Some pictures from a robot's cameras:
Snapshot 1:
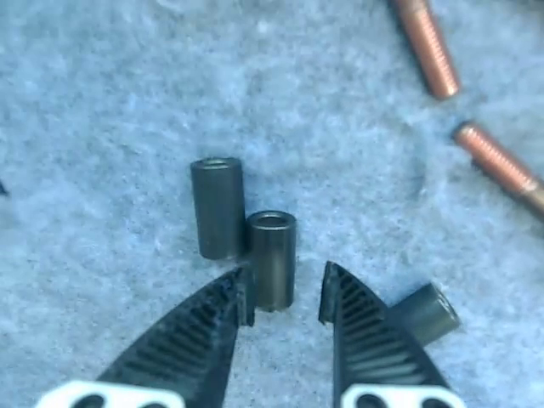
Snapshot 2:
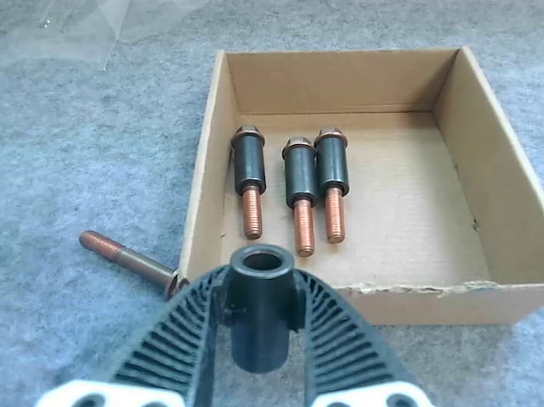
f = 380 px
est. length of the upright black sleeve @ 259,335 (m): 0.04
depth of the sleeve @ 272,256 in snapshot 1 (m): 0.14
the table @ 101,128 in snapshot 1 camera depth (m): 0.14
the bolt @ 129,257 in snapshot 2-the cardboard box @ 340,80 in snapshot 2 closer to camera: bolt
